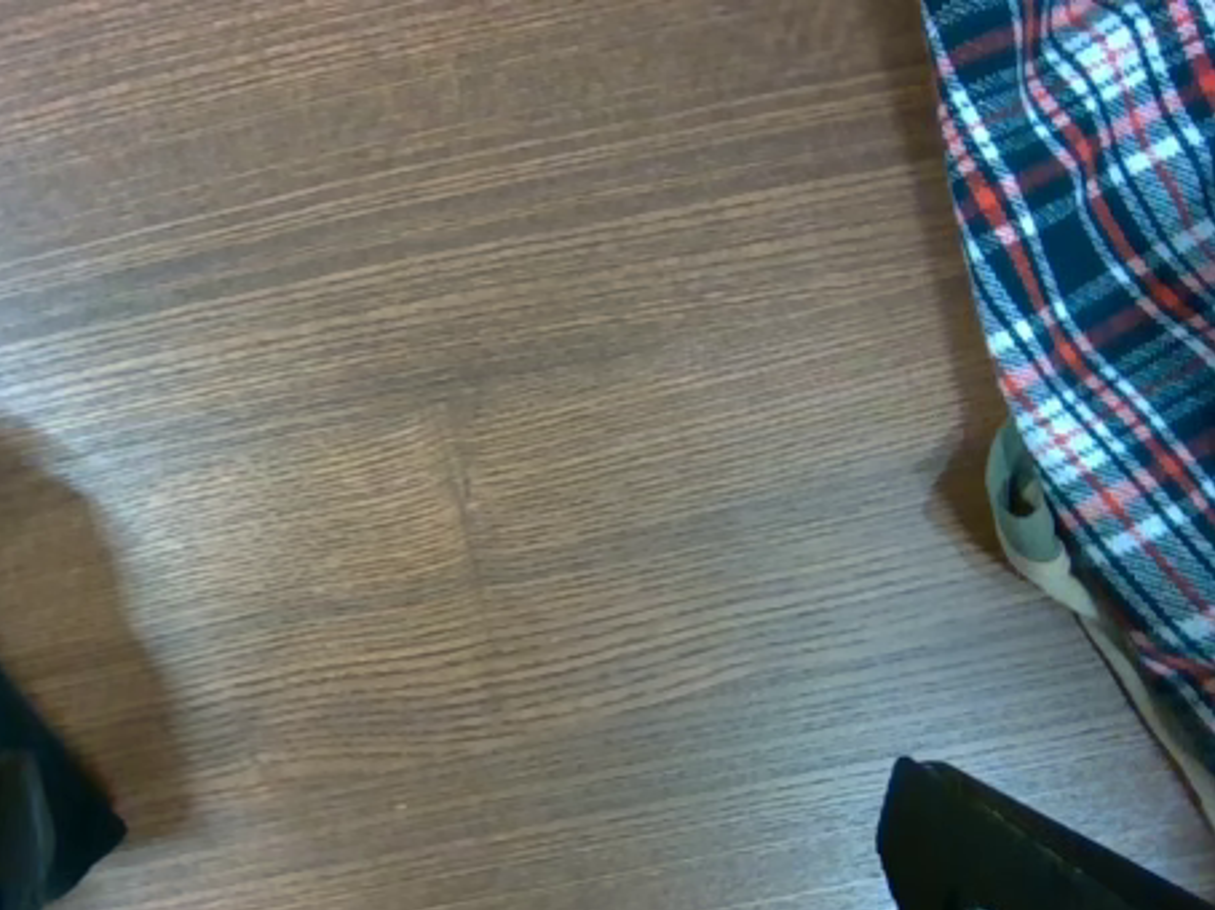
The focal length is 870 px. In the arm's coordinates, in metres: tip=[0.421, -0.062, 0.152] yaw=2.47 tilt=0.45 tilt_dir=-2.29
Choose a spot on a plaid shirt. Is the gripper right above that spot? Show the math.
Plaid shirt: pixel (1144, 119)
Spot straight below the gripper: (473, 612)
Gap right in the image ~ 0.189 m
Gap up in the image ~ 0.141 m
Image right, in the arm's axes = (cos(yaw), sin(yaw)) = (cos(2.47), sin(2.47)) = (-0.783, 0.622)
Image up, in the arm's axes = (-sin(yaw), cos(yaw)) = (-0.622, -0.783)
Move = gap right * image right + gap up * image up = 0.189 * (-0.783, 0.622) + 0.141 * (-0.622, -0.783) = (-0.236, 0.007) m
Goal = tip + move = (0.421, -0.062) + (-0.236, 0.007) = (0.185, -0.055) m
Length of the move = sqrt((-0.236)**2 + 0.007**2) = 0.236 m
Lined up (within 0.02 m)? 0.236 >= 0.02, so no
